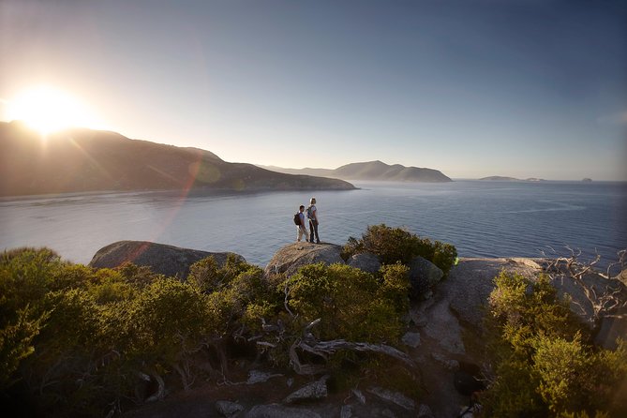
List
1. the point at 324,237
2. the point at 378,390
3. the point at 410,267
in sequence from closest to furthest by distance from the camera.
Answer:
1. the point at 378,390
2. the point at 410,267
3. the point at 324,237

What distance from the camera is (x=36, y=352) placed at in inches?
412

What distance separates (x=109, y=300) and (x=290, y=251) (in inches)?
465

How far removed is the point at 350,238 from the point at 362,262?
384 centimetres

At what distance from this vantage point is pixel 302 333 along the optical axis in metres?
14.4

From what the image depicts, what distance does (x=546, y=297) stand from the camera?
14.6 meters

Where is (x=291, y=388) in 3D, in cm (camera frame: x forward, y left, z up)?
(1426, 110, -913)

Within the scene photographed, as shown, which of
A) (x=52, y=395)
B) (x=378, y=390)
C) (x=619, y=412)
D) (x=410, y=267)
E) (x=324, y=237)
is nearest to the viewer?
(x=619, y=412)

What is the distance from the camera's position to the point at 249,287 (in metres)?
17.7

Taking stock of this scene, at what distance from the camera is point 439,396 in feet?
46.1

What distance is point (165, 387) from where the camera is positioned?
14.8 m

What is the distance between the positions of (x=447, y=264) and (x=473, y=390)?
29.8 feet

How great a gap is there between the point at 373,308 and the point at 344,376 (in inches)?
144

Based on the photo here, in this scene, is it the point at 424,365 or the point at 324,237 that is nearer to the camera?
the point at 424,365

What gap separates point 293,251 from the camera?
22125 millimetres

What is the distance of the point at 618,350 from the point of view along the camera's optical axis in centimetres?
998

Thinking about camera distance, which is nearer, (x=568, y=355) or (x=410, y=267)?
(x=568, y=355)

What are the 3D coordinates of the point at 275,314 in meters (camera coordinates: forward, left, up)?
(16.03, 2.20, -6.03)

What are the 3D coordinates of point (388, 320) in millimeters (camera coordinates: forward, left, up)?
(14992, -4012, -5993)

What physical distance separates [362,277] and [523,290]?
8.19 m

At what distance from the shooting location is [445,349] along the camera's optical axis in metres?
17.0

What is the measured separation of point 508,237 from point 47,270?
208 feet

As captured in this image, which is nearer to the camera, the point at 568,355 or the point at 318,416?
the point at 568,355
